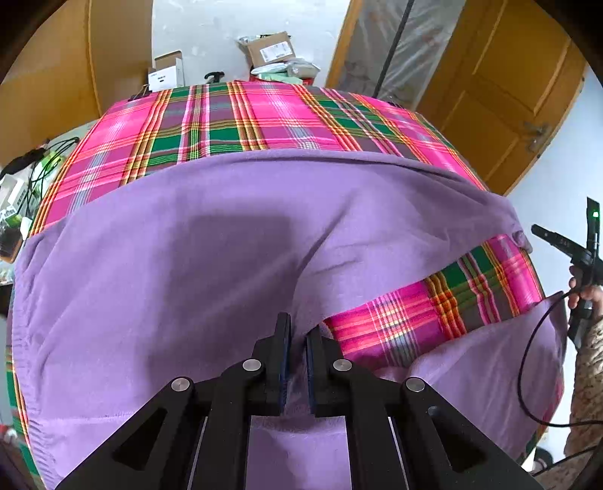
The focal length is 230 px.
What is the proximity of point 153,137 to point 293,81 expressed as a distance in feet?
2.661

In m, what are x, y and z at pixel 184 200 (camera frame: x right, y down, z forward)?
(-0.092, -0.047, 0.166)

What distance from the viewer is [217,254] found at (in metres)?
0.154

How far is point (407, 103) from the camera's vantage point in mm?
1358

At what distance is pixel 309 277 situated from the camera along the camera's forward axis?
0.469ft

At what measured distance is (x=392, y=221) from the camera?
0.196m

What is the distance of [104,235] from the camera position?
0.458 ft

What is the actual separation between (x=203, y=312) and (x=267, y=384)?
8.1cm

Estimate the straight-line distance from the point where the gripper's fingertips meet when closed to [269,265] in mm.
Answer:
44

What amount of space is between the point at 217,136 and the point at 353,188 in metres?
0.177

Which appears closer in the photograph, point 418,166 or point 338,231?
point 338,231

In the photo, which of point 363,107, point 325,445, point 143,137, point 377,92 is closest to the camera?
point 325,445

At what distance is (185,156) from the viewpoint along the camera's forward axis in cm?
21.7

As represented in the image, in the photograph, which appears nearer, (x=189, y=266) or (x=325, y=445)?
(x=325, y=445)

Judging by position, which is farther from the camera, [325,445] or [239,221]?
[239,221]

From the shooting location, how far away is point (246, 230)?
16.6 centimetres

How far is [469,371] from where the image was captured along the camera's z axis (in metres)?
0.137

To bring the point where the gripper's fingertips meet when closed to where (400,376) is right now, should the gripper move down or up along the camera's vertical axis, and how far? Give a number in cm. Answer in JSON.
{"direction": "down", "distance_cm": 4.7}

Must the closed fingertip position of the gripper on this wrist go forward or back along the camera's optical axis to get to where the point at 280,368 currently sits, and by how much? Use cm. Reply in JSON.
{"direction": "back", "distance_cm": 5.4}

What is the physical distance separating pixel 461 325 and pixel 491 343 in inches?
1.61

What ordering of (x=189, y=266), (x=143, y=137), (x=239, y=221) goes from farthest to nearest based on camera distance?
(x=143, y=137)
(x=239, y=221)
(x=189, y=266)

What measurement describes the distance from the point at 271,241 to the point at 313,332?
0.082 metres

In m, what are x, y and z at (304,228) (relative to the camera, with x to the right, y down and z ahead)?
(0.004, -0.023, 0.174)

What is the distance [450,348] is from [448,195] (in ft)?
0.599

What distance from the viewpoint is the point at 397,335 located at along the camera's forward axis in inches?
6.26

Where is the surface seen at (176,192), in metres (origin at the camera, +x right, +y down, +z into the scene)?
(-0.101, -0.054, 0.166)

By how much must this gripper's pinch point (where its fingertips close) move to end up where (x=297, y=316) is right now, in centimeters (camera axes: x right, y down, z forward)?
(-0.1, -0.4, -0.8)
